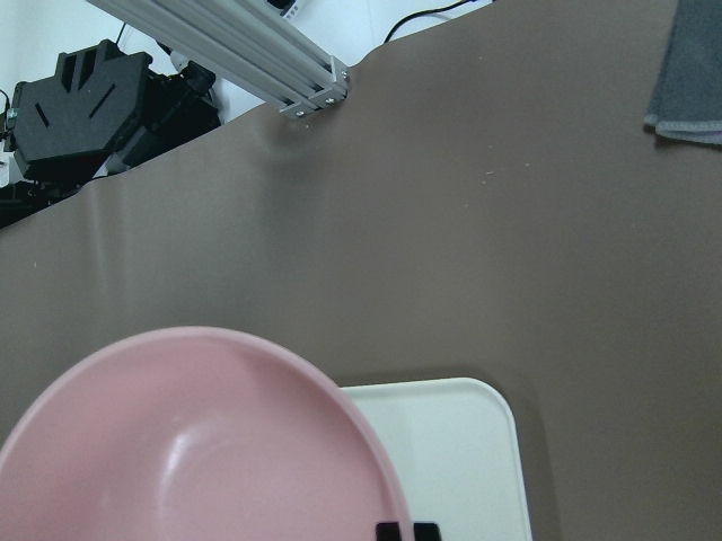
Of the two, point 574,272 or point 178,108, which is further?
point 178,108

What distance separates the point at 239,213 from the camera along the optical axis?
52.8 cm

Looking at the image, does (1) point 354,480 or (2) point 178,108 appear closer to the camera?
(1) point 354,480

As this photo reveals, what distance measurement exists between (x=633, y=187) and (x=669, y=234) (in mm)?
39

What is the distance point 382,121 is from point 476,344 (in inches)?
8.11

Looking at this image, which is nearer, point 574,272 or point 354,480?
point 354,480

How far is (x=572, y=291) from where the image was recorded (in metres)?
0.359

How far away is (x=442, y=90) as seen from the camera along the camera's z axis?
1.395ft

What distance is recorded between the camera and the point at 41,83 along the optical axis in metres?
0.725

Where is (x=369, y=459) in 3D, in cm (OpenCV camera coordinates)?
(0.2, 6.7, 18.4)

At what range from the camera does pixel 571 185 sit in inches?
14.41

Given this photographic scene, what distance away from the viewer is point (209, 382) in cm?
19.5

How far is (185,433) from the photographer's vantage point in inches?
7.93

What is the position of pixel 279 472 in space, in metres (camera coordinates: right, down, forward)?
(-0.031, 0.076, 0.194)

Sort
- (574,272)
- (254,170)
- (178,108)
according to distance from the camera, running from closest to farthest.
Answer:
(574,272)
(254,170)
(178,108)

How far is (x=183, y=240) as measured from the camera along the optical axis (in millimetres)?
568

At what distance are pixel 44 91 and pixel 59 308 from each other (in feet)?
0.986

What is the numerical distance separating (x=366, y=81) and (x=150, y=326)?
0.353 m

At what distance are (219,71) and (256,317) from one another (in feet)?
0.731

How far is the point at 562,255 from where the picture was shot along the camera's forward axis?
364mm

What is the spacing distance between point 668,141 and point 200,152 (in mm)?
442

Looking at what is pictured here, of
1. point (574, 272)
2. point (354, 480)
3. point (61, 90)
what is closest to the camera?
point (354, 480)

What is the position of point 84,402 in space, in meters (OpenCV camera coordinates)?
(-0.101, 0.049, 0.189)
